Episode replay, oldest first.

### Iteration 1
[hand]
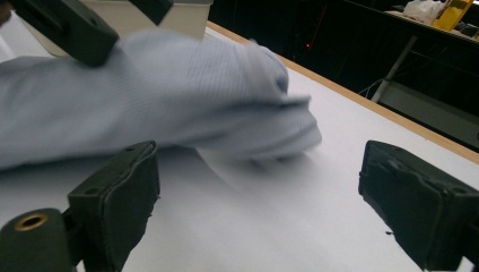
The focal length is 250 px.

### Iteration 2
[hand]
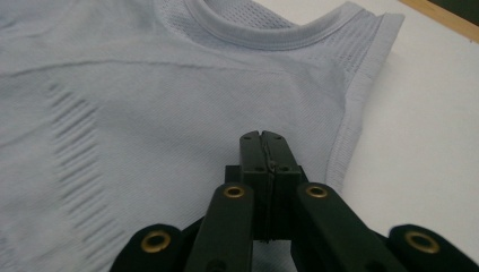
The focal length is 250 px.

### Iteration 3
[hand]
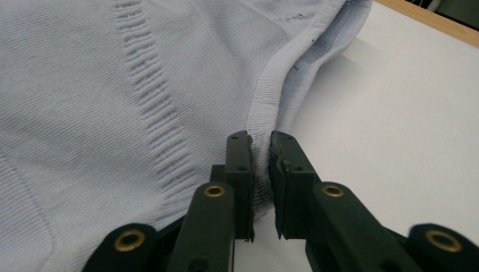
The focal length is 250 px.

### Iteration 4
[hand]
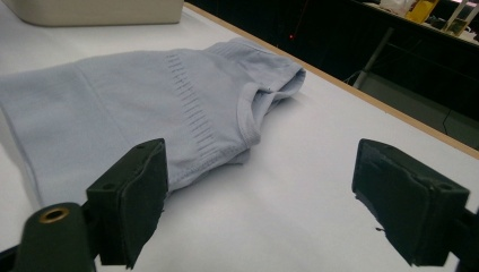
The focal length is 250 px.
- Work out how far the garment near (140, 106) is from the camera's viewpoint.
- ~7.6 inches
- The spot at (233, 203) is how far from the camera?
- ~7.2 inches
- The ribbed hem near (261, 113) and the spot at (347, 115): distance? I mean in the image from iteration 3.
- ~3.5 inches
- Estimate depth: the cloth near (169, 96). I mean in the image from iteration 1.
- ~6.5 inches
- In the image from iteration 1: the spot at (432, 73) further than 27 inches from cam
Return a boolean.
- True
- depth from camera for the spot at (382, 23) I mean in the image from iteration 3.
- ~10.2 inches
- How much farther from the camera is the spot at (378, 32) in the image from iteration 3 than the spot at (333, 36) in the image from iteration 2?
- 2.6 inches
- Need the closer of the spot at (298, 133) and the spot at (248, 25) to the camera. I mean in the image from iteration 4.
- The spot at (298, 133)
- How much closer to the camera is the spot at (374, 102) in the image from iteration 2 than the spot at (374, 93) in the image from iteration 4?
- 55.7 inches
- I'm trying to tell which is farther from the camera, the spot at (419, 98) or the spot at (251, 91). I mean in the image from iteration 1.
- The spot at (419, 98)
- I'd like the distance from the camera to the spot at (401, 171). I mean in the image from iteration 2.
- ~5.9 inches
